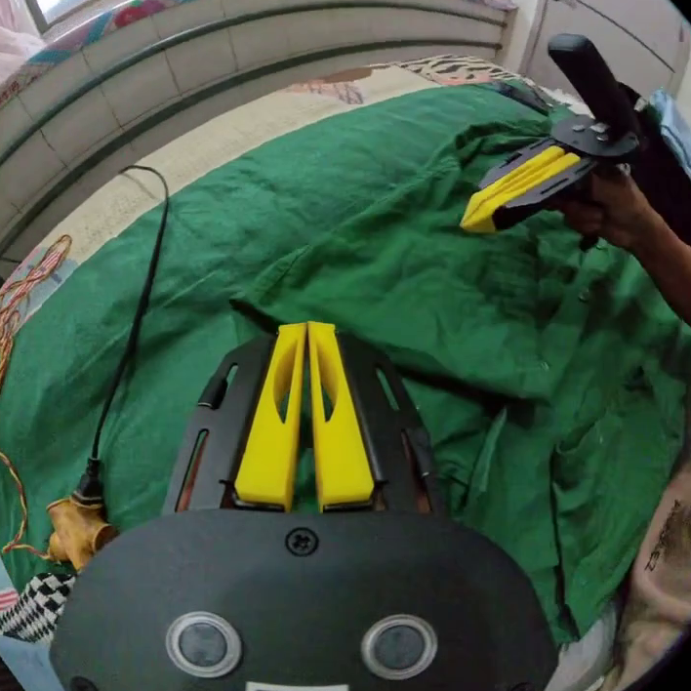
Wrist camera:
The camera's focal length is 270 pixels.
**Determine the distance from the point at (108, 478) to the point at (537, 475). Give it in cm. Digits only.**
40.4

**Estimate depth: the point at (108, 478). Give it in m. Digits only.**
0.193

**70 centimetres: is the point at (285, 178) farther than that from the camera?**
Nope.

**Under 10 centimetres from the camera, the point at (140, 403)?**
Nope.

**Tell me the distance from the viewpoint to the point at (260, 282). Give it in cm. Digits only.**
24.4

